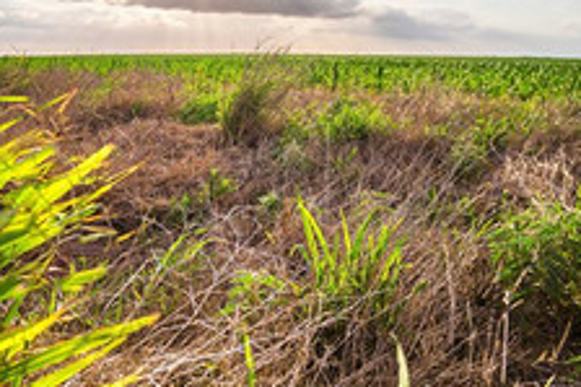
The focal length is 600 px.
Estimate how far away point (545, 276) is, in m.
1.865
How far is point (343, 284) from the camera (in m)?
1.684
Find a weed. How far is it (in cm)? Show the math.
Pixel: (354, 268)
Endpoints: (302, 201), (392, 323)
Span in pixels = √((392 - 302)² + (323 - 201)²) = 152 px
Real span ≈ 43.6 cm
Distance = focal length · real span / span in pixels = 600 · 43.6 / 152 = 172.1 cm
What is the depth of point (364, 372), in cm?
154.5
